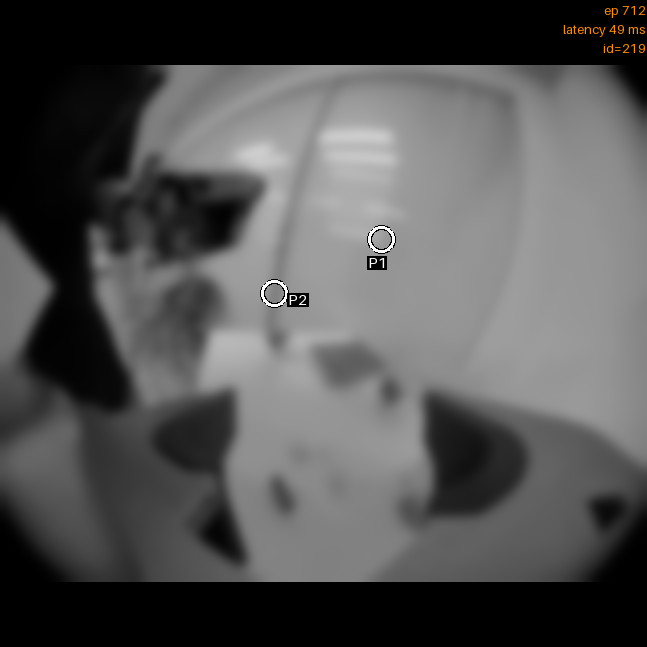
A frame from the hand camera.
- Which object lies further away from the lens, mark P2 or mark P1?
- Of mark P2 and mark P1, the camera is farther from mark P2.
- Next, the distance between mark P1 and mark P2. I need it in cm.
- The estimated distance from mark P2 to mark P1 is 71.2 centimeters.
